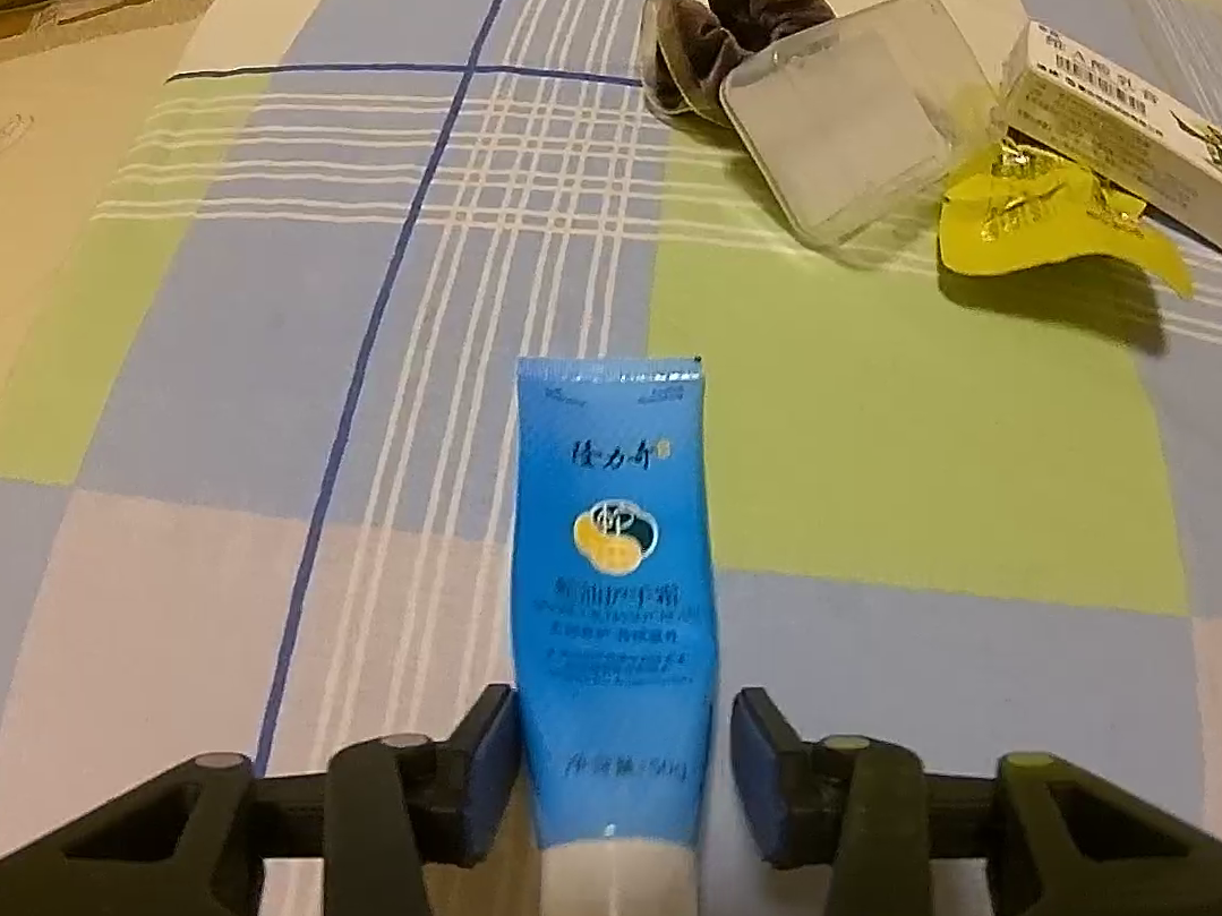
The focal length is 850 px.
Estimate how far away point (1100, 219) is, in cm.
21.1
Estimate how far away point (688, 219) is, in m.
0.237
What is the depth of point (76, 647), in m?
0.174
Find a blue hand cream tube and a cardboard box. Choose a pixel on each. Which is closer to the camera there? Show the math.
Blue hand cream tube: pixel (615, 638), depth: about 15.4 cm
Cardboard box: pixel (1068, 95), depth: about 23.1 cm
Compare the depths: 15.4 < 23.1
Answer: blue hand cream tube
